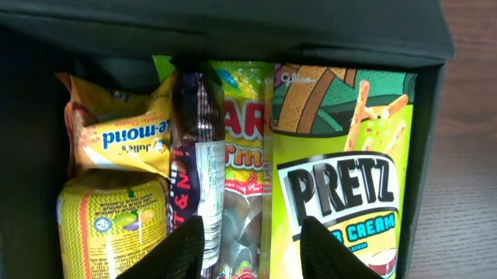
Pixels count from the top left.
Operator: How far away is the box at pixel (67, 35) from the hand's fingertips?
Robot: It's 0.112 m.
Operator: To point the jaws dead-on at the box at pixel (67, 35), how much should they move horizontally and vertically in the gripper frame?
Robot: Go 0.079 m to the left and 0.065 m up.
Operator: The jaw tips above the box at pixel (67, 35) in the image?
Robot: No.
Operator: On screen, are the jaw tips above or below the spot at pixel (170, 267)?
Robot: The jaw tips appear above the spot at pixel (170, 267) in the picture.
